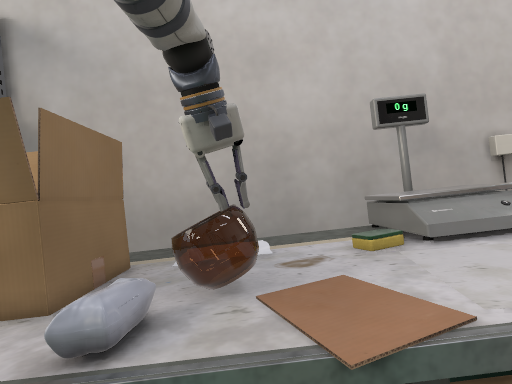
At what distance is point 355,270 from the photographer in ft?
1.646

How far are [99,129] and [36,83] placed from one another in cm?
31.5

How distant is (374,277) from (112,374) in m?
0.361

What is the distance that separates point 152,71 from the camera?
122.0 centimetres

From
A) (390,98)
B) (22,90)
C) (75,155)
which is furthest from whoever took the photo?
(22,90)

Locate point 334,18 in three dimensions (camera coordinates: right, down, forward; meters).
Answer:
(0.324, -0.717, 1.237)

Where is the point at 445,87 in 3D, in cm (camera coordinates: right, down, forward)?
(78.5, -43.3, 124.0)

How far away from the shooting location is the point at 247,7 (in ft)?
4.040

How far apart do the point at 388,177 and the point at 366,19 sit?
2.165 feet

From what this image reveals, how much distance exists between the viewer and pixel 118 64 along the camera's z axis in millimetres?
1218

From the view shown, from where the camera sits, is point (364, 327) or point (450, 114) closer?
point (364, 327)

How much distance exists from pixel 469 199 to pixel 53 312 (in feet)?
2.863

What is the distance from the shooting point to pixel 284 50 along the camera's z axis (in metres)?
1.231

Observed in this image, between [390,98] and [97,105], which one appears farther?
[97,105]

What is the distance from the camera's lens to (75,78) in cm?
121.4

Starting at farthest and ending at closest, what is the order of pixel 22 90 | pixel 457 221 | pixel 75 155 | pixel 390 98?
pixel 22 90 > pixel 390 98 > pixel 457 221 > pixel 75 155

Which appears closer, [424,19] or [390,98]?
[390,98]

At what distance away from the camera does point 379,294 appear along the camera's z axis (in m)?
0.372

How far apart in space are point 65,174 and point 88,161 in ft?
0.258

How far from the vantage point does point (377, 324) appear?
0.963 ft

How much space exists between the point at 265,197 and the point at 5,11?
1.297 metres

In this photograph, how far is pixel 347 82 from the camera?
1.233 metres

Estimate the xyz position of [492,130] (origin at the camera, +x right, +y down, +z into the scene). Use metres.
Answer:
(0.979, -0.255, 1.240)
